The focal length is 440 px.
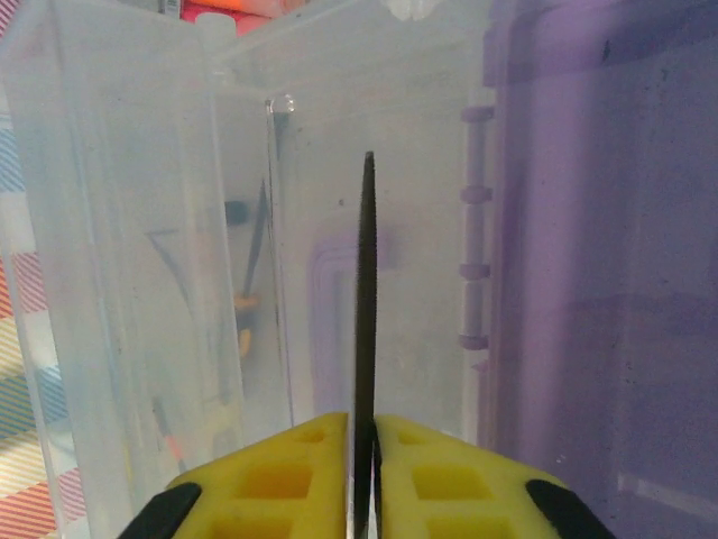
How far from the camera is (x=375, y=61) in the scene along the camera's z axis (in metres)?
0.183

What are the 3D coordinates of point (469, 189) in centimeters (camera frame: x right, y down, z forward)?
(4.2, -3.0, 16.2)

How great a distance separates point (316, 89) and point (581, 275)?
0.477 feet

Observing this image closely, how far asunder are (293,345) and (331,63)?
6.04 inches

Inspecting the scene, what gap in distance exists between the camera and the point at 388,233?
0.193 metres

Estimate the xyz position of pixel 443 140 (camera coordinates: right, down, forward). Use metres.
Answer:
(0.034, -0.049, 0.166)

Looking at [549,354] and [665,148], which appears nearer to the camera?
[665,148]

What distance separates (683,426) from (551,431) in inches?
1.59

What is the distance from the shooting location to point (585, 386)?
0.143 metres

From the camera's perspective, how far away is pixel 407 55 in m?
0.171

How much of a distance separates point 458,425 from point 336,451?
12.5 centimetres

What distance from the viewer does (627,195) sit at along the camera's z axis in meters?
0.126

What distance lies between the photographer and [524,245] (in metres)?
0.150

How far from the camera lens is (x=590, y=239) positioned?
0.135 m

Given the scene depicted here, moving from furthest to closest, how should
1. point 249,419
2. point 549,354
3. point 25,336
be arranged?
point 25,336, point 249,419, point 549,354

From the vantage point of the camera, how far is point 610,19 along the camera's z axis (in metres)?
0.122

